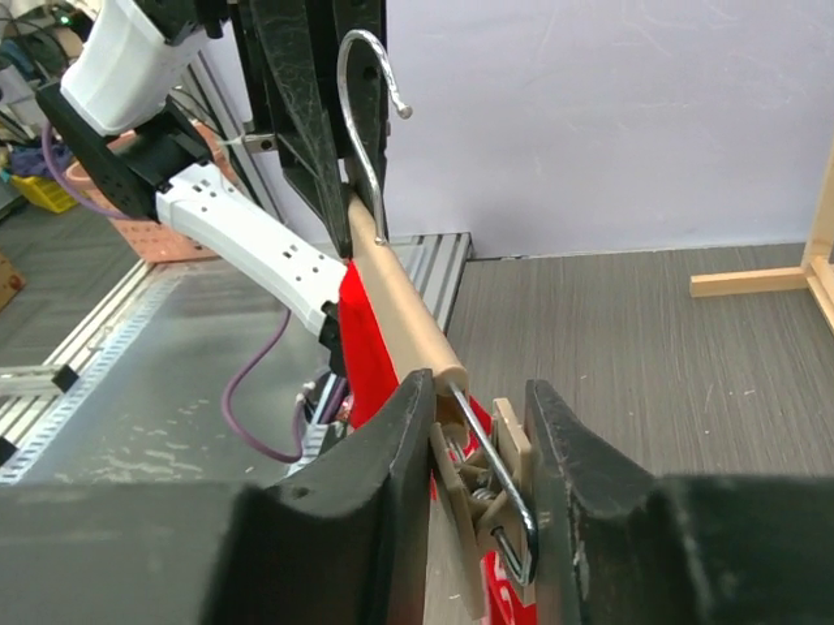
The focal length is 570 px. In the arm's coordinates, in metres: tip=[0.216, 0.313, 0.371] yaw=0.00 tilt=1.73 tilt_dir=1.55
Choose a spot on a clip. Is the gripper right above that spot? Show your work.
Clip: at (491, 488)
Where the gripper would land: below the image
Error right in the image ≈ 0.003 m
Error up in the image ≈ -0.031 m (measured in the arm's xy plane; from this camera angle, the point appears above the landing spot)
Image right, in the arm's axes = (cos(yaw), sin(yaw)) = (cos(0.00), sin(0.00)) = (1.000, 0.000)
Image up, in the arm's axes = (-sin(yaw), cos(yaw)) = (0.000, 1.000)
Move = error right * image right + error up * image up = 0.003 * (1.000, 0.000) + (-0.031) * (0.000, 1.000) = (0.003, -0.031) m
Goal = tip + move = (0.216, 0.313) + (0.003, -0.031) = (0.219, 0.282) m
Length of the move = sqrt(0.003^2 + (-0.031)^2) = 0.031 m
Lined up (within 0.02 m)? 0.031 >= 0.02, so no
